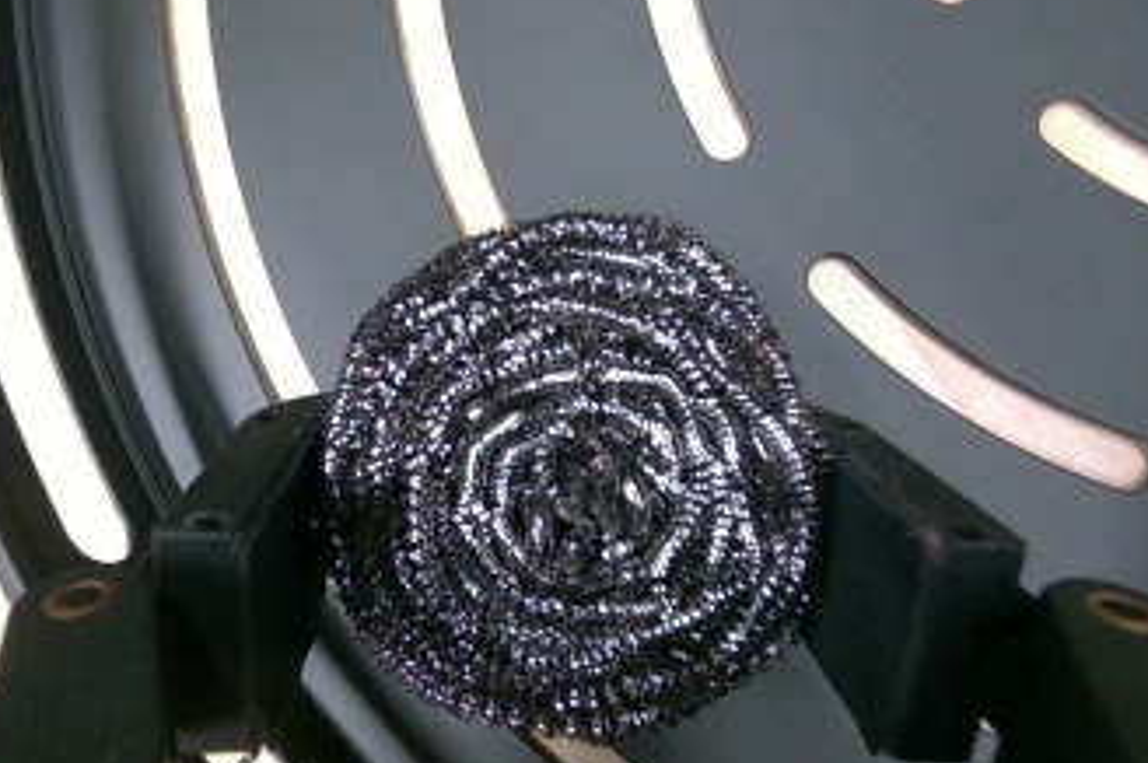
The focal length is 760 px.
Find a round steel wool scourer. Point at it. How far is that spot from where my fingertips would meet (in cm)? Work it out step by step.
Where the fingertips would meet: at (531, 435), depth: about 11.2 cm
Round steel wool scourer: at (579, 453), depth: about 6.7 cm
Ahead = object depth - fingertip depth = 6.7 - 11.2 = -4.5 cm
Right of the fingertips: about 0.1 cm
Down from the fingertips: about -0.1 cm
Total distance = sqrt(ahead^2 + right^2 + down^2) = sqrt((-4.5)^2 + 0.1^2 + (-0.1)^2) = 4.5 cm
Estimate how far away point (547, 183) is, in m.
0.12
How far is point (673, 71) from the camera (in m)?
0.12
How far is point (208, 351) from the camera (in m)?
0.13
